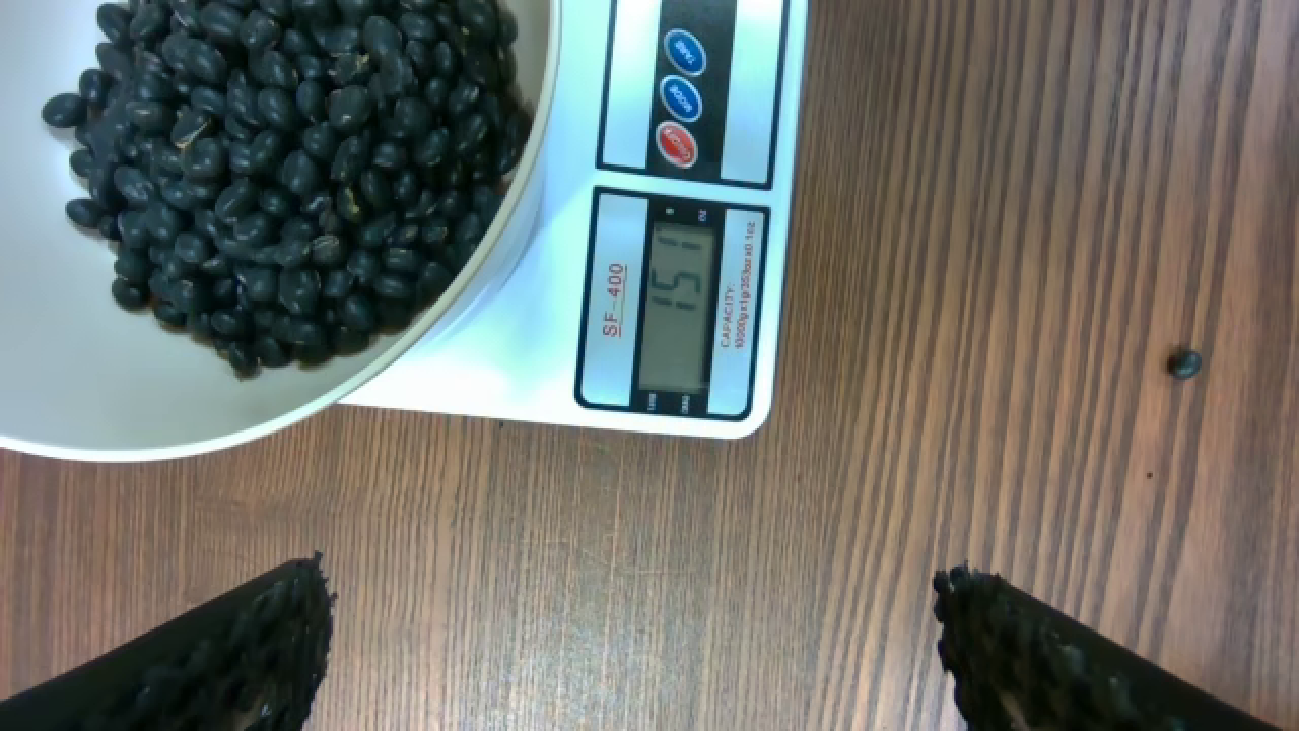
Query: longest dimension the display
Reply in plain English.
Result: The length of the display is about 5.1cm.
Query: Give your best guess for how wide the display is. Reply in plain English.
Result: Side to side, the width of the display is about 2.0cm.
